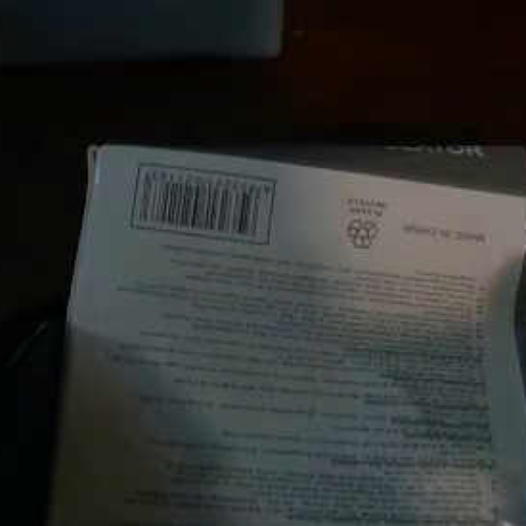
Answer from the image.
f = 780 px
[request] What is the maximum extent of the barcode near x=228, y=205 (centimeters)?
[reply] 1.8 cm
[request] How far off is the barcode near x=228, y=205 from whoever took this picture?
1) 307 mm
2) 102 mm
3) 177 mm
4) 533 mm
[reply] 2)
